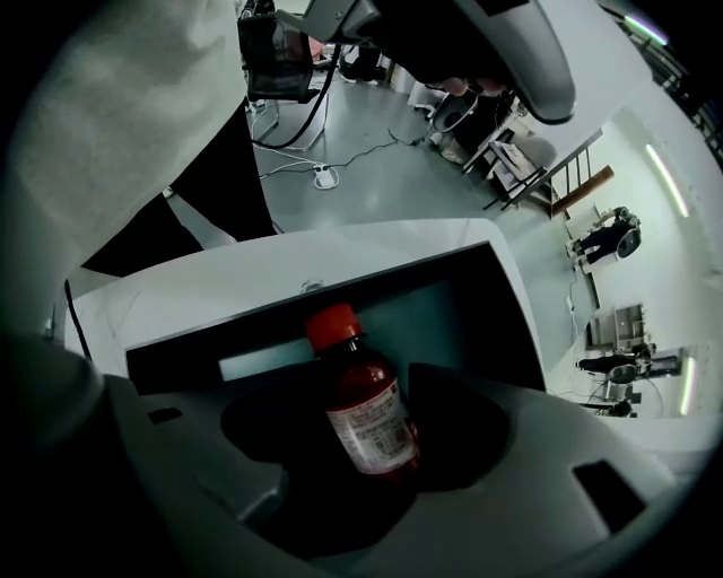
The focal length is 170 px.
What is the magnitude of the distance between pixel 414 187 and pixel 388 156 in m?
0.405

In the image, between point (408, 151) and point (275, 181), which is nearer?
point (275, 181)

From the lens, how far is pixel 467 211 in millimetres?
1355

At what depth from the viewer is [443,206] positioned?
1304mm

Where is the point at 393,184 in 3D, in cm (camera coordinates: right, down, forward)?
(23.6, -76.3, 125.3)

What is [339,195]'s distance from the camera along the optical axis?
43.91 inches

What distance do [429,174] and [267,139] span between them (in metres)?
1.483

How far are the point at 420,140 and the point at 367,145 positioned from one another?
0.703 meters

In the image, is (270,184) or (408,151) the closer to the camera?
(270,184)

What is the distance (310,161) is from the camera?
44.47 inches

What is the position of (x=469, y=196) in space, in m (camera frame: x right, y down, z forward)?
(1.032, -0.816, 1.429)

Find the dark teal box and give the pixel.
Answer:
[451,321]

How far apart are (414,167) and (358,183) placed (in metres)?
0.611

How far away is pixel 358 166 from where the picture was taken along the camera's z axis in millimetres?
1229

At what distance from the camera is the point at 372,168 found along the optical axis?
1253mm

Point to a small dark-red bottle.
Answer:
(364,413)

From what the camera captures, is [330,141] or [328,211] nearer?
[328,211]

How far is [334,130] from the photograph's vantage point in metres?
1.292

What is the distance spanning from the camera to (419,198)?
1.269 m
